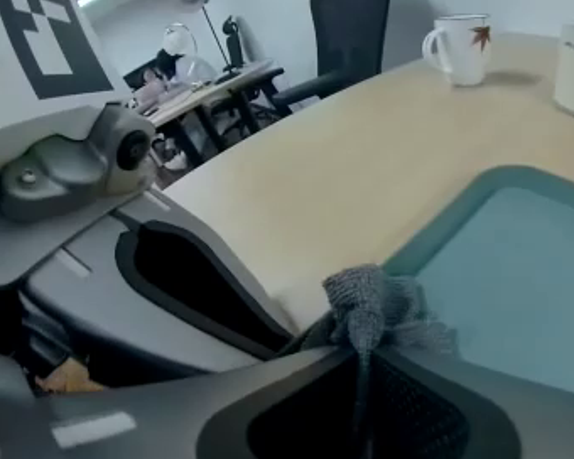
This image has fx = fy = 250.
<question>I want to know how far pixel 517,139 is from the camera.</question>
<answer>158mm</answer>
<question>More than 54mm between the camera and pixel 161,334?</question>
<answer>yes</answer>
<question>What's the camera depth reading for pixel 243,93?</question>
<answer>1512mm</answer>
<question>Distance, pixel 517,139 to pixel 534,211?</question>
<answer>101mm</answer>
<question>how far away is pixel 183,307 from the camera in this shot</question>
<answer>94mm</answer>
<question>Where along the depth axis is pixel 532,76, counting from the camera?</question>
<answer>224mm</answer>
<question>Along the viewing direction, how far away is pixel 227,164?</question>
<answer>352mm</answer>
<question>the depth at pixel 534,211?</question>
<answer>109mm</answer>
